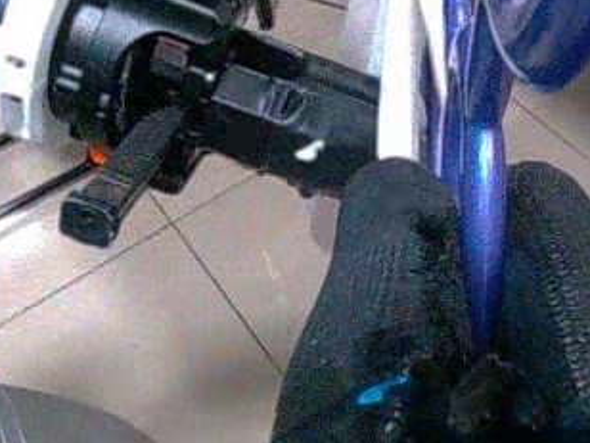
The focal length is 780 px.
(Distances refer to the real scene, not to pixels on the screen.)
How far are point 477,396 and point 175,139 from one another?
0.553 ft

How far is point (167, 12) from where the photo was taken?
0.208 meters

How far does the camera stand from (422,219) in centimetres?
7.8

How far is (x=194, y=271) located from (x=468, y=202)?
1.083 m

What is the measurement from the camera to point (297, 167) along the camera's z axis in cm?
22.1

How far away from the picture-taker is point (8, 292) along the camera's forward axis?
118.8 centimetres

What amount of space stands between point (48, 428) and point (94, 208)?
0.376 metres

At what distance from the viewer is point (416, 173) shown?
87mm

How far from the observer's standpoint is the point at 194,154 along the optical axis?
0.763ft

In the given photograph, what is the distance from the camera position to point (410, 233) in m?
0.076

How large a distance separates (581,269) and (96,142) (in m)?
0.185

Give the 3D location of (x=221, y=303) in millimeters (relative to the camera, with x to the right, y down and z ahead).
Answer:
(-97, 112, 1106)

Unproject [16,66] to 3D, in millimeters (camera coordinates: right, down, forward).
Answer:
(-75, -42, 219)

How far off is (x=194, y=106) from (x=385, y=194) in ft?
0.481

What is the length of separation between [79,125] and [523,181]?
170 mm

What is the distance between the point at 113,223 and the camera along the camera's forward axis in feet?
0.633

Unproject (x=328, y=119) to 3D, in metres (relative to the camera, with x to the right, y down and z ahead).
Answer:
(0.010, -0.028, 0.215)

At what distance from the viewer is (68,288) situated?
1173mm
